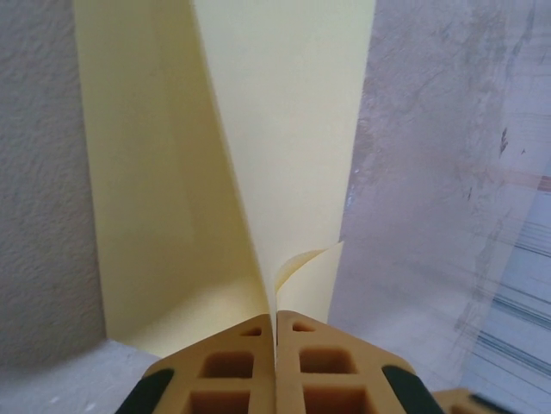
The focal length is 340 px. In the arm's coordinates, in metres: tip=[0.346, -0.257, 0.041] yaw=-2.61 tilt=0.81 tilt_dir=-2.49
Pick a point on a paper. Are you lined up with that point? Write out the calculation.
Paper: pixel (213, 191)
Where the gripper would land if lowered vertically: (226, 294)
Offset right in the picture ≈ -0.003 m
Offset up in the picture ≈ 0.036 m
Picture right, in the arm's axes = (cos(yaw), sin(yaw)) = (cos(-2.61), sin(-2.61)) = (-0.862, -0.507)
Picture up, in the arm's axes = (-sin(yaw), cos(yaw)) = (0.507, -0.862)
Move = offset right × picture right + offset up × picture up = -0.003 × (-0.862, -0.507) + 0.036 × (0.507, -0.862) = (0.021, -0.030) m
Goal = tip + move = (0.346, -0.257) + (0.021, -0.030) = (0.367, -0.287) m
Length of the move = √(0.021² + (-0.030)²) = 0.037 m
Lined up (within 0.02 m)? 0.037 ≥ 0.02, so no
